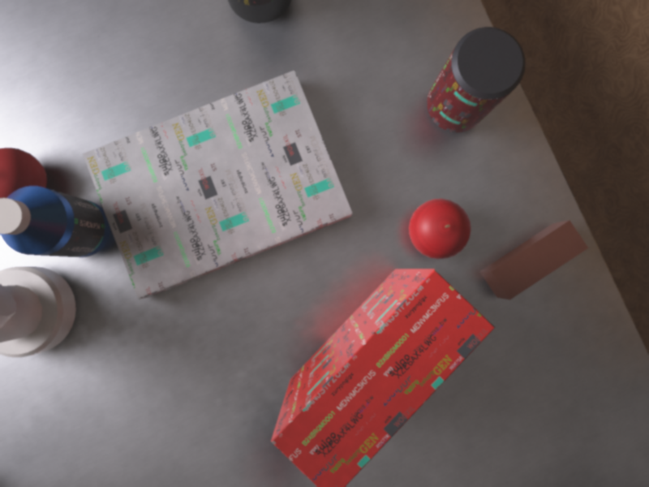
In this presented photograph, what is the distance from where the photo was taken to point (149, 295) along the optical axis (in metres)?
0.547

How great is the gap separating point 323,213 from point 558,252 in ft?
0.805

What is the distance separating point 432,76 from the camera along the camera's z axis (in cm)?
58.4

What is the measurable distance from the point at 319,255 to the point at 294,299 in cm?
5.5

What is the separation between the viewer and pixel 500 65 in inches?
18.11

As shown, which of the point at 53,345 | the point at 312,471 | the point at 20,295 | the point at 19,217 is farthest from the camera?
the point at 53,345

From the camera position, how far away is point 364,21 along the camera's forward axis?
0.587 m

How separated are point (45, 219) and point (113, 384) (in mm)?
205

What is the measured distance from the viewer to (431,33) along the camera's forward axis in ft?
1.923

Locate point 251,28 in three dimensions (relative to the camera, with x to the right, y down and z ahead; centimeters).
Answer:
(-8.2, -24.2, 58.7)

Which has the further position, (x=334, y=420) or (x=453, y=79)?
(x=453, y=79)

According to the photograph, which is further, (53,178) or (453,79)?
(53,178)

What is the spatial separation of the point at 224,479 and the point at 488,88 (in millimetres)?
478

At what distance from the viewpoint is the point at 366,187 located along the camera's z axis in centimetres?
57.8

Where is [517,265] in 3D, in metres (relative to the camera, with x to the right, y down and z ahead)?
(0.198, 0.023, 0.533)

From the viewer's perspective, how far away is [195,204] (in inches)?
21.54

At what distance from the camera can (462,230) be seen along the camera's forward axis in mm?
521
